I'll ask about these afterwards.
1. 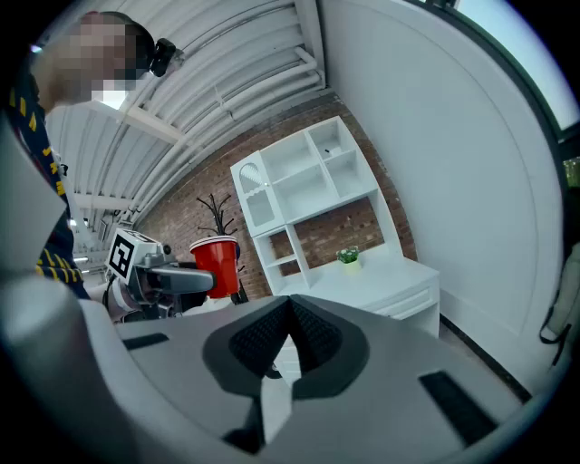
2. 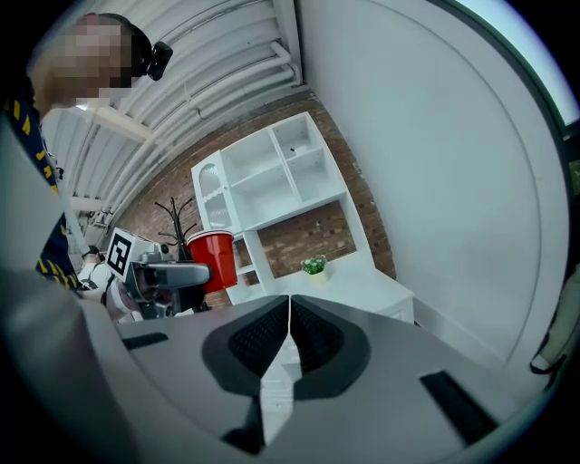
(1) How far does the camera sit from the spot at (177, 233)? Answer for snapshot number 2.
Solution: about 912 millimeters
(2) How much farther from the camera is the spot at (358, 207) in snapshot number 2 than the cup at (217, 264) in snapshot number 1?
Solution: 907 millimeters
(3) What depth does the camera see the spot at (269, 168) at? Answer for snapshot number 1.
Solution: about 1184 millimeters
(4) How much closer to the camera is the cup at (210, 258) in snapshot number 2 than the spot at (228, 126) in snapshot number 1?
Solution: 1115 millimeters
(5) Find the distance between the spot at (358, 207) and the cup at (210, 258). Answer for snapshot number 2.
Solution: about 1163 millimeters
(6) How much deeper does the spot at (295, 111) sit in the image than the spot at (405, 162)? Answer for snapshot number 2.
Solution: about 598 millimeters
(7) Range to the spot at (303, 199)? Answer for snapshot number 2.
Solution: about 1057 millimeters
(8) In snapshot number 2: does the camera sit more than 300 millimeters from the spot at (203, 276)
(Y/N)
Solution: N
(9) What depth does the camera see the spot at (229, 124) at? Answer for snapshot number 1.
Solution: about 1253 millimeters
